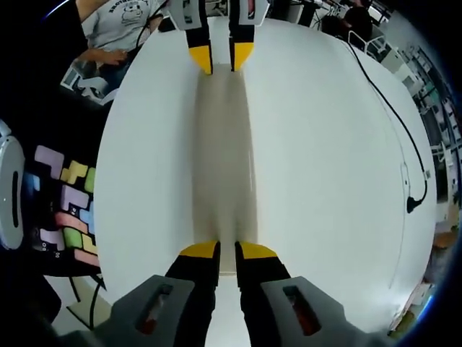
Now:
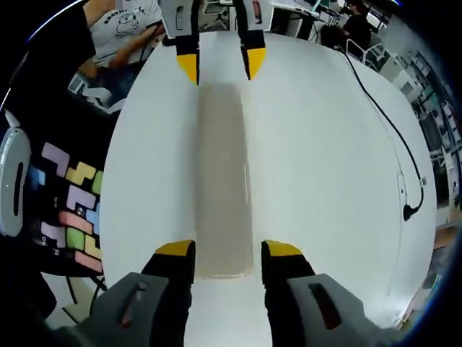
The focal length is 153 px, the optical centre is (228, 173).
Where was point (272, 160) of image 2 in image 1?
[276, 151]
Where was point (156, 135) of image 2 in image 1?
[150, 126]
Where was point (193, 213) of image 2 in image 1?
[192, 210]
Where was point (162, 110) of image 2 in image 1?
[157, 99]
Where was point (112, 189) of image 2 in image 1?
[106, 186]
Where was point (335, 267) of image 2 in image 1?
[339, 263]
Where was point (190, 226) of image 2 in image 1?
[188, 224]
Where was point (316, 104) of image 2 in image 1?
[320, 93]
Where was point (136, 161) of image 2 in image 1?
[129, 155]
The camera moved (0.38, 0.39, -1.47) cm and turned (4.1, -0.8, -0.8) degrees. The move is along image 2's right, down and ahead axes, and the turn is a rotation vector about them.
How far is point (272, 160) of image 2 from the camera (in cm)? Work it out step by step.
In image 1: (276, 151)
Lens distortion: small
Corrected for the turn = (276, 151) rotated by (-4.1, 0.8, 0.8) degrees = (278, 163)
Parallax in x = 278 - 272 = 6 px, too small to triangulate
Depth by eye ~ 18.3 cm
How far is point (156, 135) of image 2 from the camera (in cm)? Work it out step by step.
In image 1: (150, 126)
Lens distortion: too large to triangulate
Depth by eye ~ 19.5 cm
